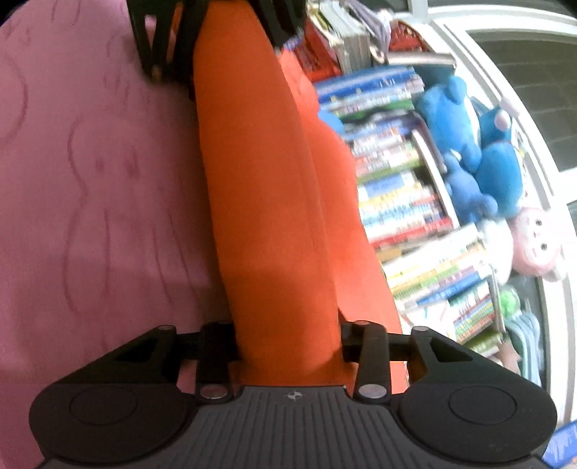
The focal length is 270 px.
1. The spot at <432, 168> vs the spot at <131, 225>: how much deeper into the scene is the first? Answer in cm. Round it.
Approximately 31 centimeters.
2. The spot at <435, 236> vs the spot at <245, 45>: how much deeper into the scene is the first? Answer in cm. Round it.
Approximately 30 centimeters.
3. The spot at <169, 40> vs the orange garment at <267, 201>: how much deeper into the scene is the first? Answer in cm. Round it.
Approximately 2 centimeters.
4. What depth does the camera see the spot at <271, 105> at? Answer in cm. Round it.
Around 10 centimeters.
